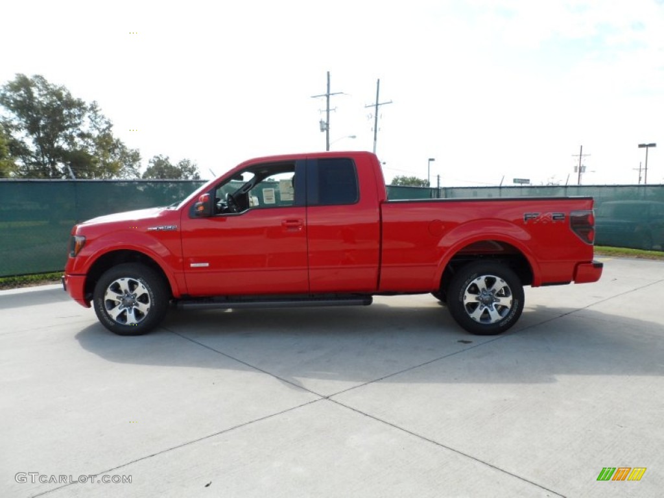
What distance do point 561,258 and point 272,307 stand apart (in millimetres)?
3279

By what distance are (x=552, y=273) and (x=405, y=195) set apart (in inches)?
452

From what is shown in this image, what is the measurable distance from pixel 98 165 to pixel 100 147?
2415mm

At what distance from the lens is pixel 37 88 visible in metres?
47.1

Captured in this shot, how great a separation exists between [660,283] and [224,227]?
7.79m

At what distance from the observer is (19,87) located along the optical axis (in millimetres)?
45906

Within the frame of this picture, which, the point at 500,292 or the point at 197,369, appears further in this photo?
the point at 500,292

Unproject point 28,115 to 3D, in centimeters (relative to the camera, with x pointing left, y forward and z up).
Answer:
(2922, 4647, 1288)

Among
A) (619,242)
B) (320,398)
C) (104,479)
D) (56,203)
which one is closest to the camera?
(104,479)

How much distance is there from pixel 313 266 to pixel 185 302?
1531mm

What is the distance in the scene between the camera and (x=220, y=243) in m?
5.34

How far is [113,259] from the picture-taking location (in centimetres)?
570

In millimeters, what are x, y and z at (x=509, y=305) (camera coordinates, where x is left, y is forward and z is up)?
(-1964, 5352, -621)

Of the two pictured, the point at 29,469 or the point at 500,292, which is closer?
the point at 29,469

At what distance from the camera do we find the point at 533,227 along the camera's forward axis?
5301 millimetres

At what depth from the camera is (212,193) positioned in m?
5.39

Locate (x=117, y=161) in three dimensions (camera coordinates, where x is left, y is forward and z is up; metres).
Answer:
(24.36, 54.75, 9.88)

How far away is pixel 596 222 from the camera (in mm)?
14125

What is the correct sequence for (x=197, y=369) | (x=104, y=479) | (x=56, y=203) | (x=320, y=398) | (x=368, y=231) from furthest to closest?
(x=56, y=203), (x=368, y=231), (x=197, y=369), (x=320, y=398), (x=104, y=479)

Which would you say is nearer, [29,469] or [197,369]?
[29,469]

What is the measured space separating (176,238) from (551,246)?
4.15m

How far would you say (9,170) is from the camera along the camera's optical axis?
36.9 meters

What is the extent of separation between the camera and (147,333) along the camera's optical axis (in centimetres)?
556
